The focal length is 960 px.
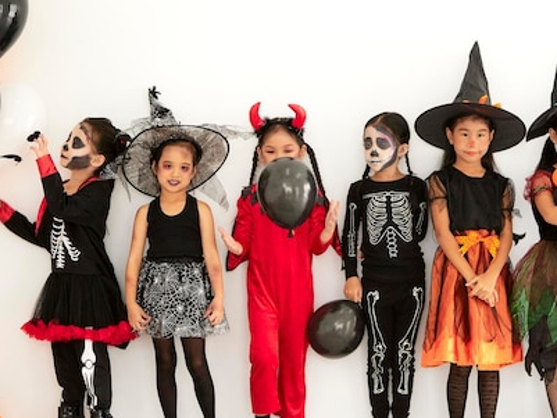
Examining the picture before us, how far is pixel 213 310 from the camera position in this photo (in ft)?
12.0

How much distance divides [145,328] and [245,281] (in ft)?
1.50

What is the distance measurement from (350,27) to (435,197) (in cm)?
80

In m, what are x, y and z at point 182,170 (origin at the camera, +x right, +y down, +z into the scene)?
(-0.37, -0.15, 3.69)

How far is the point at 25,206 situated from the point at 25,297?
0.37 m

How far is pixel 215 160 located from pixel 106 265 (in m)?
0.59

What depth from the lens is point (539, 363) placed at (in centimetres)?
360

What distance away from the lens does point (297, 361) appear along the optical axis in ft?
12.2

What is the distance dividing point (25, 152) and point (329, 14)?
132 centimetres

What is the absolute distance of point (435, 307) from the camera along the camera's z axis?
12.1 feet

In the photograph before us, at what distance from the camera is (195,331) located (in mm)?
3643

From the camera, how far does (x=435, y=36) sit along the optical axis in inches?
154

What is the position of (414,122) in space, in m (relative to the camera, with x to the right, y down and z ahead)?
(0.54, -0.34, 3.81)

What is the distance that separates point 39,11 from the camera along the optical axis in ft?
12.9

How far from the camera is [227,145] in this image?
377 cm

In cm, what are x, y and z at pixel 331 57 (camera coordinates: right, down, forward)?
(21, -61, 390)

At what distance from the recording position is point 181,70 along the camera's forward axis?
12.8 feet

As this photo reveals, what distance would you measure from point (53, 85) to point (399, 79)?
140 centimetres
